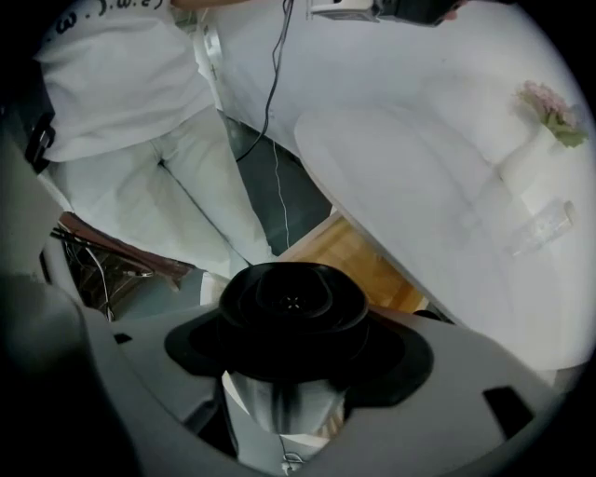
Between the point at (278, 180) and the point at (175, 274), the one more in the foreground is the point at (175, 274).
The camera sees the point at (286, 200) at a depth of 115 centimetres.
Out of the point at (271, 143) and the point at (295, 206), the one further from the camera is the point at (271, 143).
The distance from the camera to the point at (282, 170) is 130 centimetres.
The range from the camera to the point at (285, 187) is 121 centimetres.
